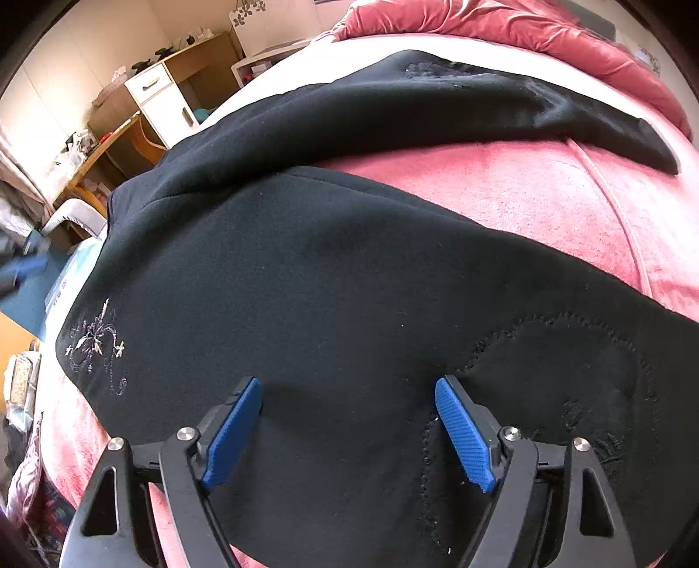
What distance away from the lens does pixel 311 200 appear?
0.170 meters

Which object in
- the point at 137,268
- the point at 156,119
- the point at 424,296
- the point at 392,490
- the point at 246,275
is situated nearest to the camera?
the point at 392,490

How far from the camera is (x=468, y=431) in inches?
3.10

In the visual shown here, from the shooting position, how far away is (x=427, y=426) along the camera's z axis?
0.112 meters

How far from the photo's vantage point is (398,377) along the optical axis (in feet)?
0.399

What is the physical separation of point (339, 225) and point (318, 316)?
2.15 inches

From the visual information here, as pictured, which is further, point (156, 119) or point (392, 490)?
point (156, 119)

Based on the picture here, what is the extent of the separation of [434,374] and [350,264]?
0.072 meters

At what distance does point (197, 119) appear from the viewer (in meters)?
1.221

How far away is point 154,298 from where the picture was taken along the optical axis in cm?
18.1

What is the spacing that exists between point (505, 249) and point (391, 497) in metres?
0.136

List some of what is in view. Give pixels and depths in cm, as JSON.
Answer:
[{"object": "pants", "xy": [331, 279], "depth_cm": 14.7}]

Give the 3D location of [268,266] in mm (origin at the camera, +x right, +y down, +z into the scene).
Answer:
(-47, -22, 160)

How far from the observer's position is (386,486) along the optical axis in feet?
0.333

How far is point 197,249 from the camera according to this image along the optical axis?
18.4cm

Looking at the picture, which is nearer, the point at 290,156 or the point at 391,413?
the point at 391,413

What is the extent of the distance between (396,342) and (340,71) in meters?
0.436

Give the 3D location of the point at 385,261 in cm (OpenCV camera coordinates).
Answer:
(2.1, -2.2, 14.2)
